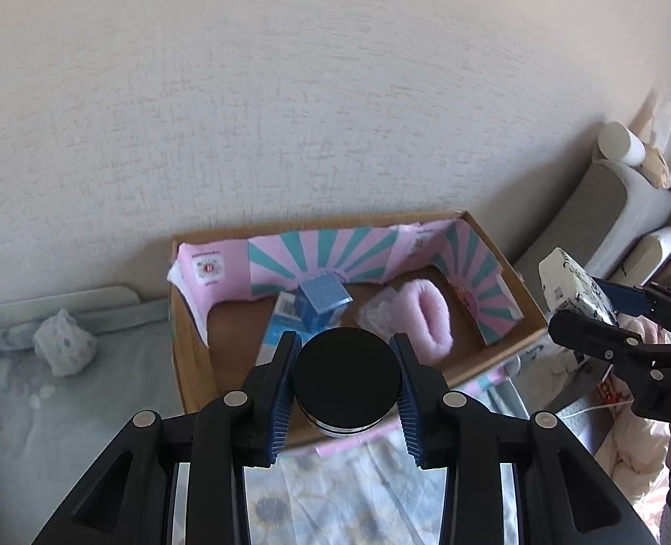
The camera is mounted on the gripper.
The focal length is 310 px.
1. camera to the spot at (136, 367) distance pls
The depth is 25.7 cm.
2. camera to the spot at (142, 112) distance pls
The depth is 14.9 cm.
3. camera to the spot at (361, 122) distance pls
The depth is 22.2 cm.
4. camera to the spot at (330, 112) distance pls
The depth is 20.6 cm.
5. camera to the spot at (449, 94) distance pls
The depth is 22.0 cm.
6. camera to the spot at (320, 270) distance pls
The depth is 32.0 cm.
